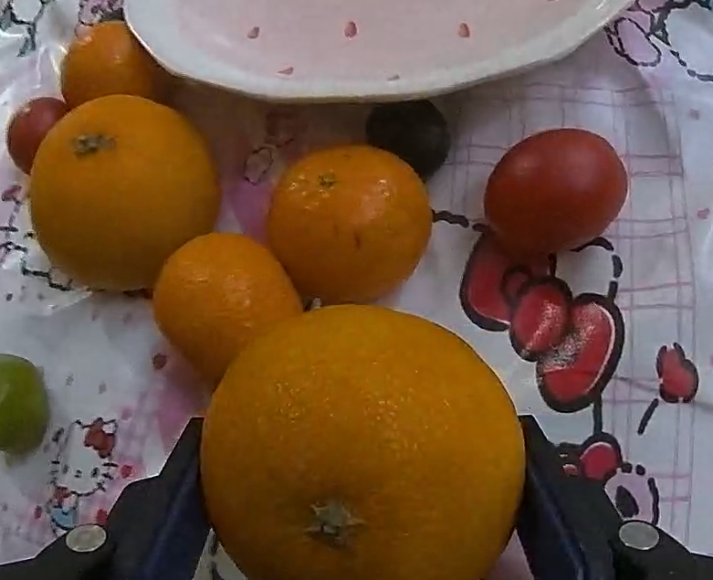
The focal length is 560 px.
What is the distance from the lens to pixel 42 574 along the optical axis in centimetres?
6.3

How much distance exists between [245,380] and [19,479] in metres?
0.109

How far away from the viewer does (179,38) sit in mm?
172

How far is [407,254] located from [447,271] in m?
0.017

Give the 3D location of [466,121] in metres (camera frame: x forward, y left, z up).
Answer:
(0.166, -0.034, 0.052)

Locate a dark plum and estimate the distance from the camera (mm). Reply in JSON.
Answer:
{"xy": [409, 134], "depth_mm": 160}

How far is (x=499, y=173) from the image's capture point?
0.139 metres

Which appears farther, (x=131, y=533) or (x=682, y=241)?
(x=682, y=241)

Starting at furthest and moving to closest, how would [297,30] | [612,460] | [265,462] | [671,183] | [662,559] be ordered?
[297,30] > [671,183] > [612,460] > [265,462] > [662,559]

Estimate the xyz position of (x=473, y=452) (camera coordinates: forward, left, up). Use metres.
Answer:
(0.087, -0.019, -0.026)

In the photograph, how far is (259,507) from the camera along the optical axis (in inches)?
3.32

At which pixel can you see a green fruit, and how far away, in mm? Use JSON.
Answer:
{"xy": [5, 406], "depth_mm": 140}

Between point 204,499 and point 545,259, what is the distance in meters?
0.105

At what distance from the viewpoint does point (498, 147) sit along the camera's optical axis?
161 millimetres

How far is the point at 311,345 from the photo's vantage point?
0.311ft

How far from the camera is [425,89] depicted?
138 mm

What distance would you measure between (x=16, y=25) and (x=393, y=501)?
279 millimetres

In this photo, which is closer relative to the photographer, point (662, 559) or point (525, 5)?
point (662, 559)

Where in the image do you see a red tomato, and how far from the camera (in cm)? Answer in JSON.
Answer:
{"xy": [557, 189], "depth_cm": 13.0}

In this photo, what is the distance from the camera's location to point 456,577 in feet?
0.278
